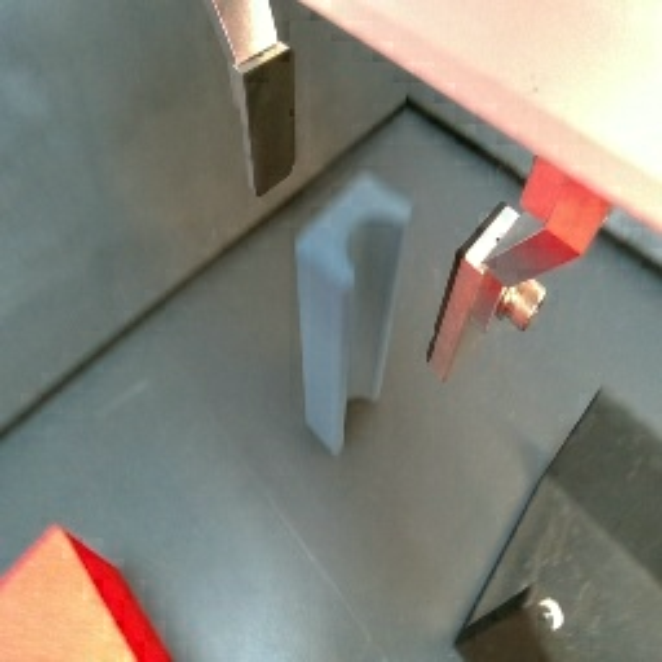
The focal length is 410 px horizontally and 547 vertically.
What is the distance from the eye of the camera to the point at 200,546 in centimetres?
19.1

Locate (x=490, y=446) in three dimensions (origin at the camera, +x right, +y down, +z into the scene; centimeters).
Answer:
(8.8, 4.4, 21.3)

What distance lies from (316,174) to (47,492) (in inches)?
8.80

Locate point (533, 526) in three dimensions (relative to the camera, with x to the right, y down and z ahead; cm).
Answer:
(9.9, 6.8, 18.8)

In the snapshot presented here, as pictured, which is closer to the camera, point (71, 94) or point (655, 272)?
point (71, 94)

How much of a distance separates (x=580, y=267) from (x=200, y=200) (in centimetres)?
25.2

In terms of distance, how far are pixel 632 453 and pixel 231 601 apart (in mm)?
186

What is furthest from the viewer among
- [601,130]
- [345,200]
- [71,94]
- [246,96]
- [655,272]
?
[655,272]

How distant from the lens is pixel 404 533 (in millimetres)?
193

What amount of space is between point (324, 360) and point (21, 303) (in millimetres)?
167

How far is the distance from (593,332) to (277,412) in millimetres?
194

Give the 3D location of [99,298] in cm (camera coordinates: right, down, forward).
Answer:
(-12.8, -1.5, 23.0)

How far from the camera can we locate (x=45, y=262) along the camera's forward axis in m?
0.215

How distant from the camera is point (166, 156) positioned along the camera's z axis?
0.244 metres

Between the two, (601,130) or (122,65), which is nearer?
(601,130)

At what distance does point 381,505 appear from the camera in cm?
19.9

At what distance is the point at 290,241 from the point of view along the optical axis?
0.279 meters

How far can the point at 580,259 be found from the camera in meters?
0.271

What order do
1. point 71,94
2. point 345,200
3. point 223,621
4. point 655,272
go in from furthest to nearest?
point 655,272 → point 71,94 → point 223,621 → point 345,200

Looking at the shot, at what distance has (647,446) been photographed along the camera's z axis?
176 mm

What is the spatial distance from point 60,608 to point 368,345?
0.140 meters

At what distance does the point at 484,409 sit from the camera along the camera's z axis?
222 mm

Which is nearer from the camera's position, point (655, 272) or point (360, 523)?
point (360, 523)
